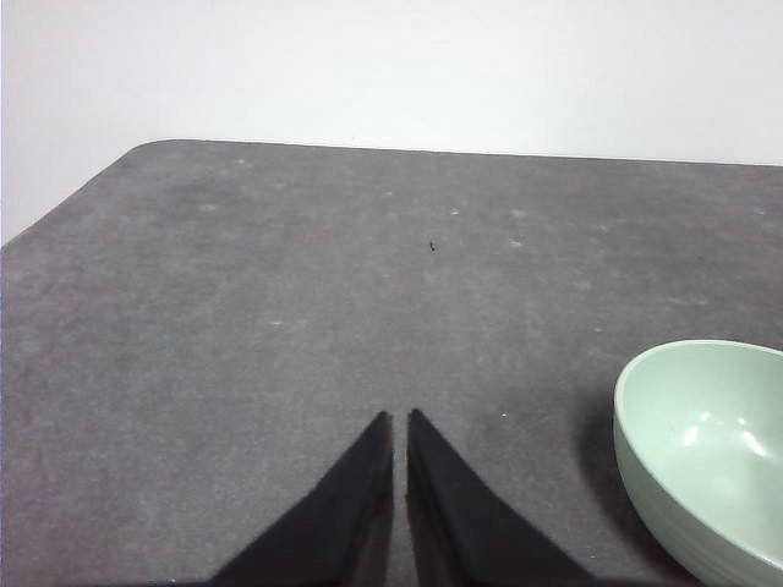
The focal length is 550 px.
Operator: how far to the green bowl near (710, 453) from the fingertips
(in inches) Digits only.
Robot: 9.1
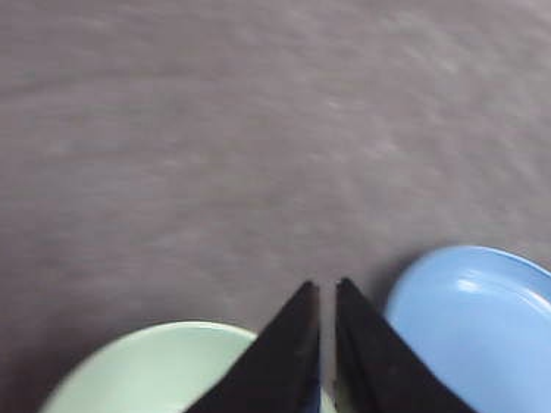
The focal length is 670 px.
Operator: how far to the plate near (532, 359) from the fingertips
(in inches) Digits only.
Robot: 14.9
